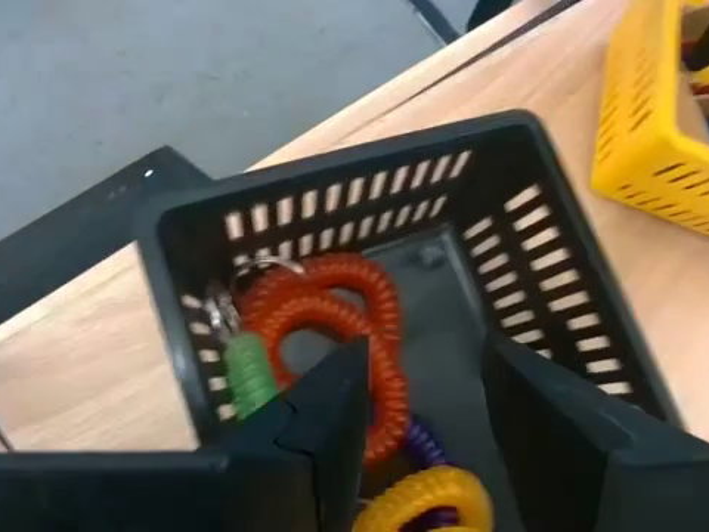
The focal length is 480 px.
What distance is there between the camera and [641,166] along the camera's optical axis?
169mm

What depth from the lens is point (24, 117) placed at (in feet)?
3.767

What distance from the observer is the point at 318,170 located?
12.3 cm

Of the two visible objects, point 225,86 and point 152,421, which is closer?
point 152,421

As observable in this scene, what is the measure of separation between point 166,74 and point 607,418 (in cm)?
138.2

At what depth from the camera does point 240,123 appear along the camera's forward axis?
4.093 feet

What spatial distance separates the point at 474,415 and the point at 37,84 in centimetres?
136.8

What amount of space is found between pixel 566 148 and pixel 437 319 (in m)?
0.099

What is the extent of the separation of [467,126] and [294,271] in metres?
0.068

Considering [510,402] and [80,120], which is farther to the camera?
[80,120]

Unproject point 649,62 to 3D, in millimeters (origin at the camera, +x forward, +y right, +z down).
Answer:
(170, 110, -76)

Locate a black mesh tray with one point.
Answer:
(533, 251)

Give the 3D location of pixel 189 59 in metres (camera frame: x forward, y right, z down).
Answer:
(1.268, -0.424, -0.533)

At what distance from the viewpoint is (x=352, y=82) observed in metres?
1.348

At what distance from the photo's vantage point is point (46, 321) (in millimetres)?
149

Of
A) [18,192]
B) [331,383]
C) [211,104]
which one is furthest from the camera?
[211,104]

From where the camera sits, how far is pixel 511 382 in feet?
0.282

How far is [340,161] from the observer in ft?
0.408
